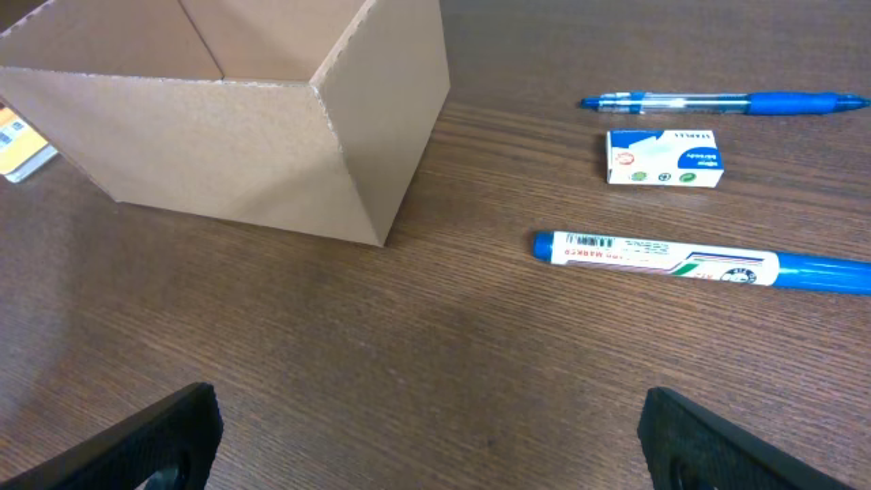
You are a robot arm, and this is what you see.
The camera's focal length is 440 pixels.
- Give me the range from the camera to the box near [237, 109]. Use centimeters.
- Roughly 16.9 centimeters.
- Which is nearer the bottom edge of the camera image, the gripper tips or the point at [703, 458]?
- The point at [703, 458].
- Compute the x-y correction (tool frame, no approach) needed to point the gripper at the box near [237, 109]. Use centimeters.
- 7.5 centimeters left, 4.8 centimeters up.
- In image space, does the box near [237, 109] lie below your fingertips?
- No.
